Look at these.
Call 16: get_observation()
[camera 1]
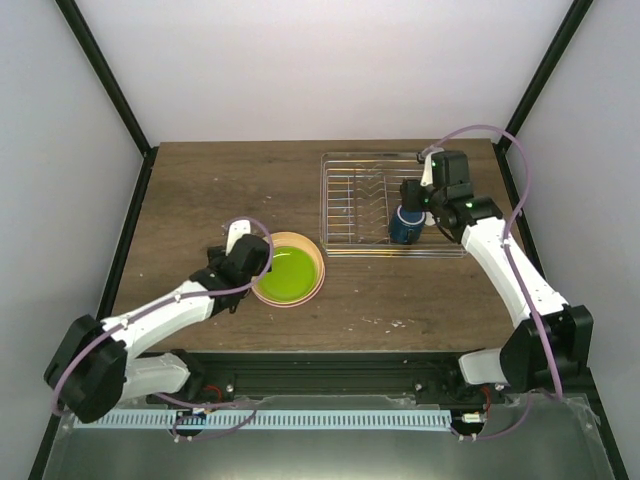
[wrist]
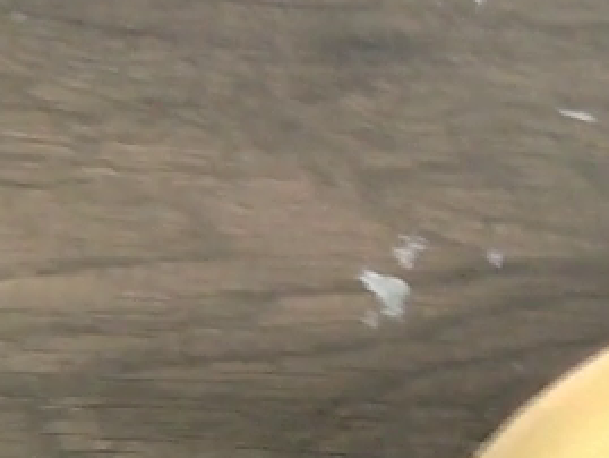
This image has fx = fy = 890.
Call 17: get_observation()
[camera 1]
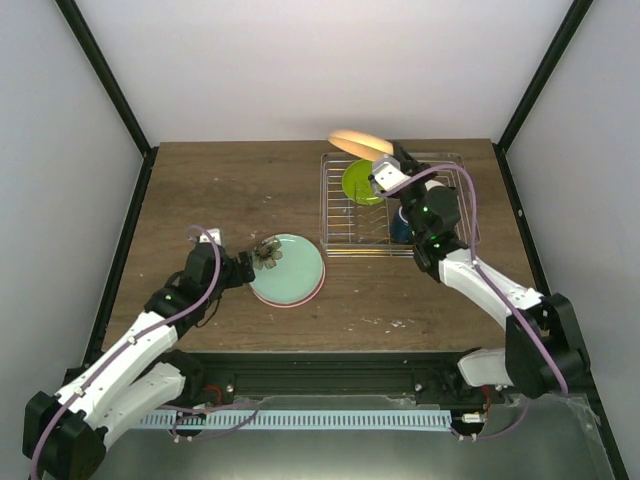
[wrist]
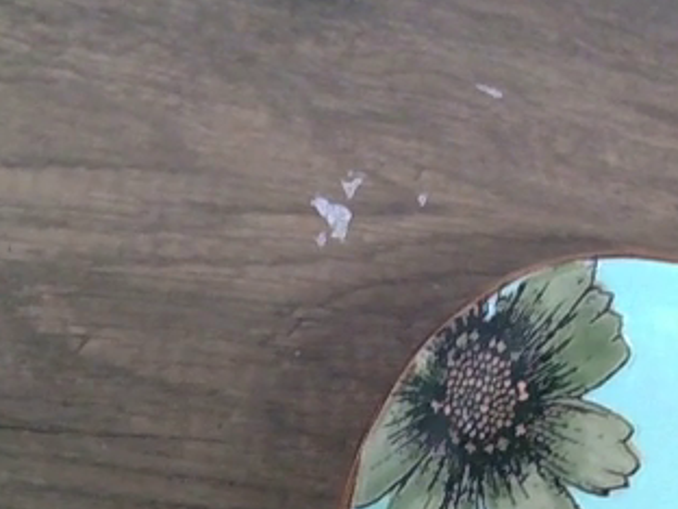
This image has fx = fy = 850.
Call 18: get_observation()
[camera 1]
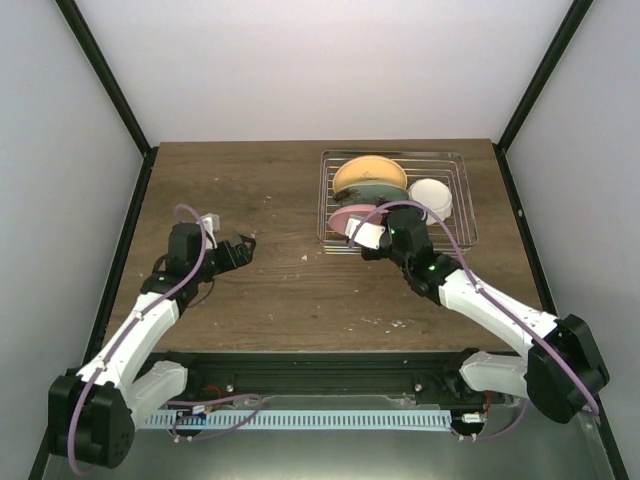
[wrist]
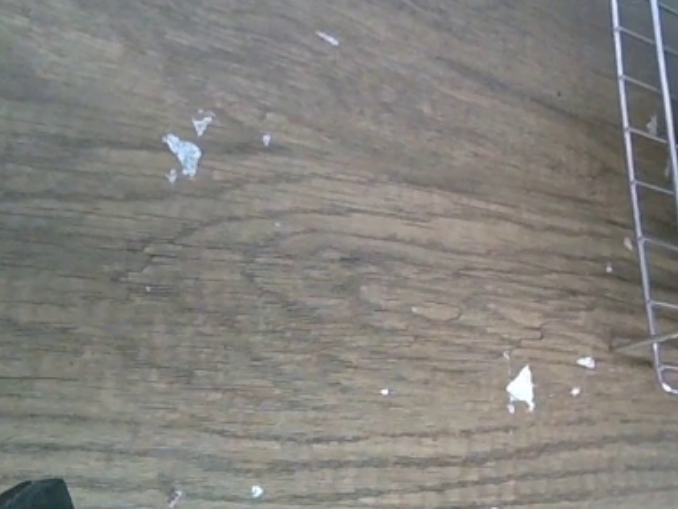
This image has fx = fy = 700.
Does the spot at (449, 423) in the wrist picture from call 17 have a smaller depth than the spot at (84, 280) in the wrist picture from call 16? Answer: yep
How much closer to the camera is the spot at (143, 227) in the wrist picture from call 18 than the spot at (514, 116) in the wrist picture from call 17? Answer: 8.8 cm
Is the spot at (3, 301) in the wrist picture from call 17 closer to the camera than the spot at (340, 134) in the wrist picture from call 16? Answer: yep
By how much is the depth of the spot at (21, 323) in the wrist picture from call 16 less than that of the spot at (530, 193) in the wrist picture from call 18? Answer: 7.6 cm
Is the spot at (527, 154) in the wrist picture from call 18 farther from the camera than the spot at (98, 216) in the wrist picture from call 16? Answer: yep
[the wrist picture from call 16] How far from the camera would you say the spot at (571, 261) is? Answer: around 25.3 cm
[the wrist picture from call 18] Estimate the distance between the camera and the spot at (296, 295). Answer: around 25.1 cm
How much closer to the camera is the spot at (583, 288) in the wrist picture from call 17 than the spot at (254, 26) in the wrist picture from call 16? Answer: 7.2 cm
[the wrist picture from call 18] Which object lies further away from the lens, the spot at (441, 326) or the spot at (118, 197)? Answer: the spot at (441, 326)
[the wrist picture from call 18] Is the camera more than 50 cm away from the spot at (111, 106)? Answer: nope
